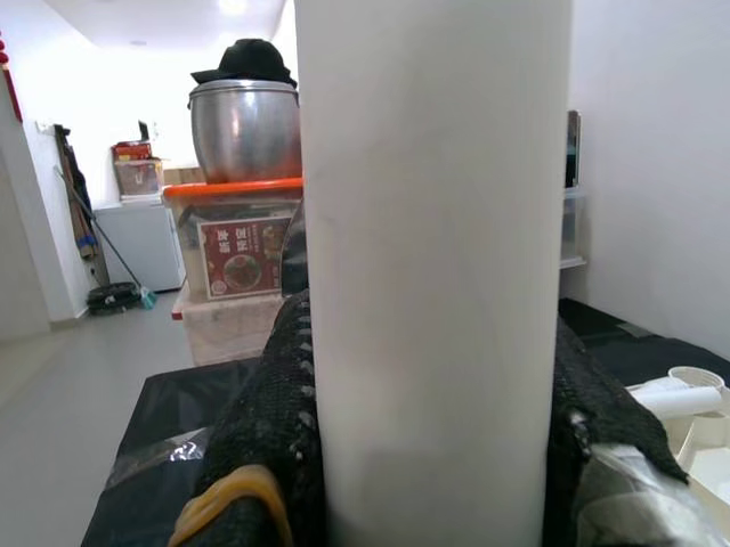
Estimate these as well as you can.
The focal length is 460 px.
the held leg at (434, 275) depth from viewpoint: 0.05 m
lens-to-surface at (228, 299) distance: 1.18 m
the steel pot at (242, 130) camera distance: 1.16 m
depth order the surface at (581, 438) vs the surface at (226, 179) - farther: the surface at (226, 179)
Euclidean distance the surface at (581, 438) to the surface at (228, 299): 1.18 m
